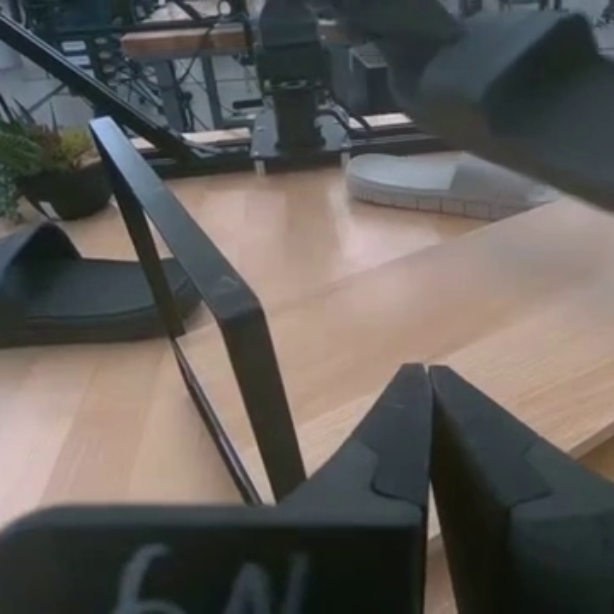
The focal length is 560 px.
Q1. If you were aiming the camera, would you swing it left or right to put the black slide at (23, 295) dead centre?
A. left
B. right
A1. A

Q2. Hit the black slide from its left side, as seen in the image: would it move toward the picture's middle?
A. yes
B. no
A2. A

